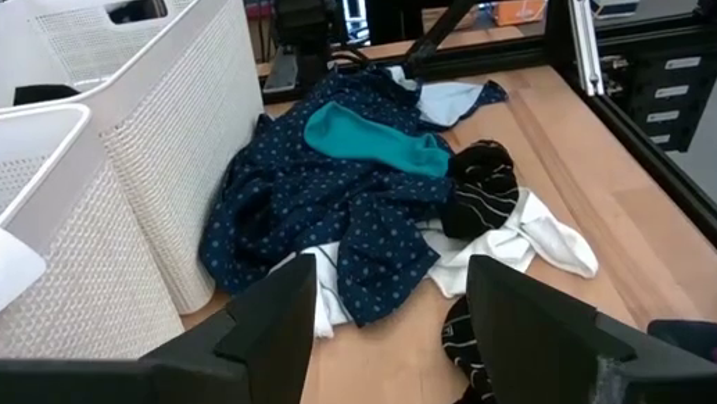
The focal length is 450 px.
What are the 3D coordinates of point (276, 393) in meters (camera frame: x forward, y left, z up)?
(0.073, 0.014, -0.031)

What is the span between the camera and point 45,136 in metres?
0.27

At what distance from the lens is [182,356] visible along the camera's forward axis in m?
0.06

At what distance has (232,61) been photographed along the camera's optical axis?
1.648 feet

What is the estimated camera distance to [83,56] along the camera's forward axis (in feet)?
2.05

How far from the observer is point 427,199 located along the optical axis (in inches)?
17.87

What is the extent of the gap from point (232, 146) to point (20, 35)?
365mm

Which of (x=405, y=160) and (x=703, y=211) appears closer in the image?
(x=703, y=211)

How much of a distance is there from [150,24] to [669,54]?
31.97 inches

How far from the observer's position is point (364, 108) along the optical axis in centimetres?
61.8

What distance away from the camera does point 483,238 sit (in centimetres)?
42.2

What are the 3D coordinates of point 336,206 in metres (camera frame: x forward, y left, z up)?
(0.502, 0.025, -0.005)

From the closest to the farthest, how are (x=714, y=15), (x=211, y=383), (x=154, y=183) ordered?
(x=211, y=383) → (x=154, y=183) → (x=714, y=15)

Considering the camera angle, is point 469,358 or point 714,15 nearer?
point 469,358

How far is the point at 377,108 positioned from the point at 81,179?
1.481 feet

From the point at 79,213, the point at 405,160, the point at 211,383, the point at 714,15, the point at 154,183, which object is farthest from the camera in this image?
the point at 714,15

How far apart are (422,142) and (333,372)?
0.32 meters

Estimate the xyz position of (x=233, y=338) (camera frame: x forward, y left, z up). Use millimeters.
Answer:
(65, 18, -20)

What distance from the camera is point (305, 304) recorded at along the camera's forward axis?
91 millimetres

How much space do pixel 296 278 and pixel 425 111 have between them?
0.59 metres

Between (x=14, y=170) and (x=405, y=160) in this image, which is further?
(x=405, y=160)

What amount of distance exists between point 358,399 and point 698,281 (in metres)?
0.28

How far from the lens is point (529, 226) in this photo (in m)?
0.41
